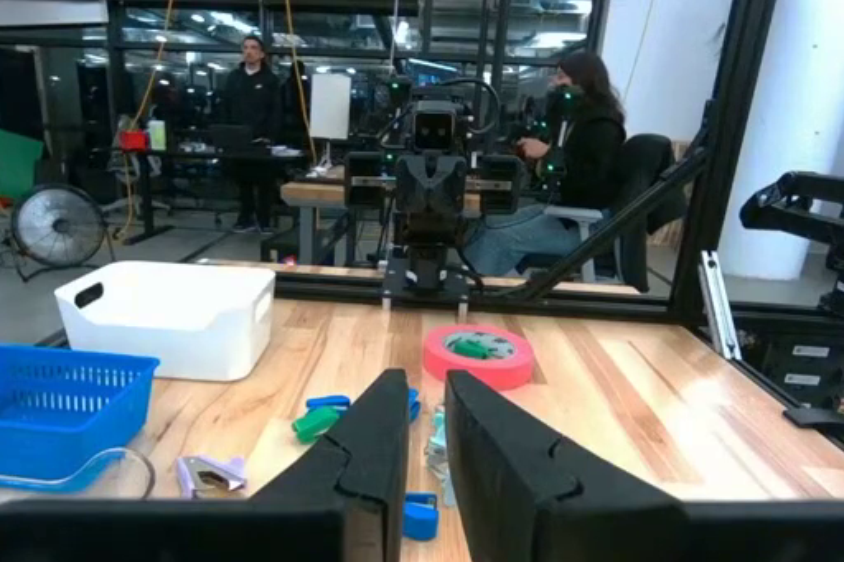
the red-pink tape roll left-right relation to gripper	right
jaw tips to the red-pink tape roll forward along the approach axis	378 mm
